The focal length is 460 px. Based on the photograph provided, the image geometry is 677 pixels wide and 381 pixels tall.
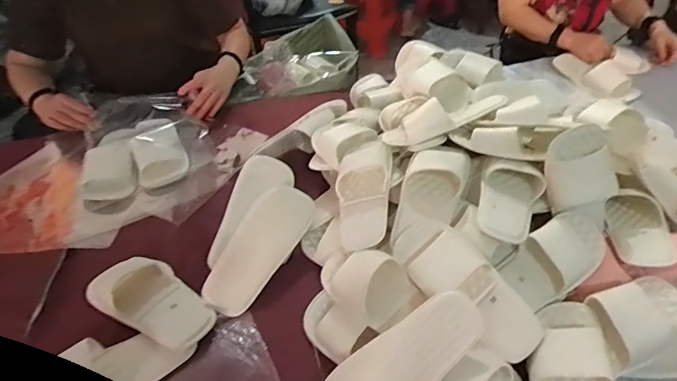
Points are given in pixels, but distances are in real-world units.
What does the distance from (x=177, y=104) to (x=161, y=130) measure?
8.3cm

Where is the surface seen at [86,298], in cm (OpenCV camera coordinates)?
(-38.9, 16.7, 77.4)

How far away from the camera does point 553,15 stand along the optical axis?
3.996ft

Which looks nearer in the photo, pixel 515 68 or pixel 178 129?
pixel 178 129

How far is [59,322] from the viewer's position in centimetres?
76.5

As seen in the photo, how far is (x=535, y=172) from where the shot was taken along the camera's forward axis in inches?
28.40

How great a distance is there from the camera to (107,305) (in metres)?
0.767

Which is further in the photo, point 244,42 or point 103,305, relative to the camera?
point 244,42

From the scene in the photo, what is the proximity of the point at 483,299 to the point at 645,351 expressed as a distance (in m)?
0.211

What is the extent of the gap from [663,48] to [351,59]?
854 mm

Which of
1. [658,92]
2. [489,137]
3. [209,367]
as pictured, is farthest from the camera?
[658,92]

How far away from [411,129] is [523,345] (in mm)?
391

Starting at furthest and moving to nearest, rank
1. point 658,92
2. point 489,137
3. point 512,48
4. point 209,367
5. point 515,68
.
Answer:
point 512,48, point 515,68, point 658,92, point 489,137, point 209,367

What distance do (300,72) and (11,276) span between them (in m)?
0.783

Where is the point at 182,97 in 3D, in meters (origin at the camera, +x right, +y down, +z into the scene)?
(-0.346, -0.211, 1.070)

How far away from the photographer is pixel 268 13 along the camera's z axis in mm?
1955

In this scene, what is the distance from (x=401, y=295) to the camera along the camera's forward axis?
0.662m

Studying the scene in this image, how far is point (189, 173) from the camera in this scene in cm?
95.3

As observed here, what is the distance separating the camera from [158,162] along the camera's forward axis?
0.946 m

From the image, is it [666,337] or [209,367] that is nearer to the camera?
[666,337]

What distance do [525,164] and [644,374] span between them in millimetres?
333

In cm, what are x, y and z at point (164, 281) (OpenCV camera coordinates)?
(-26.6, 14.0, 75.8)

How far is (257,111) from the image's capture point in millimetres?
1151
